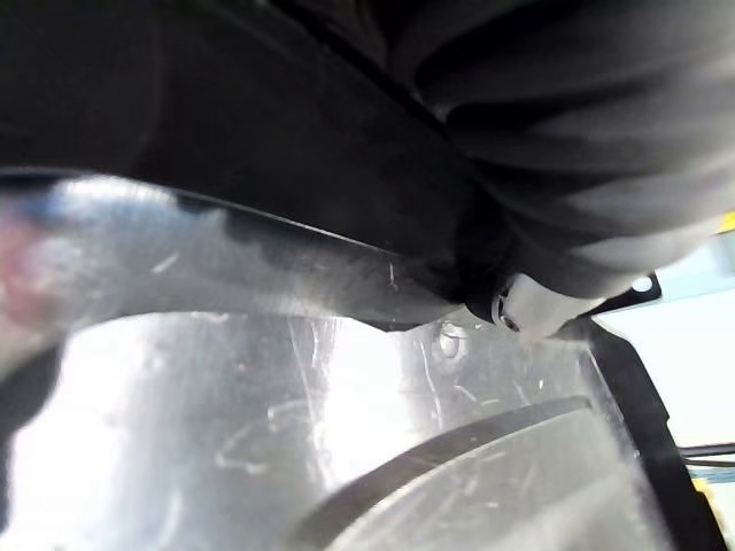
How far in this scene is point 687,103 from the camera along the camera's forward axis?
0.073 metres

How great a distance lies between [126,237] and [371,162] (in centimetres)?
6.9

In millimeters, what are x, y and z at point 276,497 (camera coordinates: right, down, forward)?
(-26, 53, 94)

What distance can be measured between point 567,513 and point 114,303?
0.214 m

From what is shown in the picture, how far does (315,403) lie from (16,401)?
0.220 feet

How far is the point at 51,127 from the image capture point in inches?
2.78

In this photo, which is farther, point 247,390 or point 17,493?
point 247,390

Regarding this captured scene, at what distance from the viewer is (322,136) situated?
0.326 feet

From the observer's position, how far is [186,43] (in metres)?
0.075

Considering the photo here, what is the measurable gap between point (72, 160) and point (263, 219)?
4.6 centimetres

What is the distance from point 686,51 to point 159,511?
0.448 ft

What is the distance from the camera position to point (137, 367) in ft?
0.265

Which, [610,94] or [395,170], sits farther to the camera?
[395,170]

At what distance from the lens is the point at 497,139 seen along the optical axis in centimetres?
9.2

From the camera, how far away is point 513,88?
0.260ft

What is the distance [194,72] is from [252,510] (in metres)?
0.103

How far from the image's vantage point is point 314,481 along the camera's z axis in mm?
103

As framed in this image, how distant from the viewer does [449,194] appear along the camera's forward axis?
132 mm

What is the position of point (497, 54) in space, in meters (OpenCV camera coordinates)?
(0.026, -0.051, 0.075)

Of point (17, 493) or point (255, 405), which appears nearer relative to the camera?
point (17, 493)

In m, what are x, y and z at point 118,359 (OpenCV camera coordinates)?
(-0.056, 0.014, 0.079)
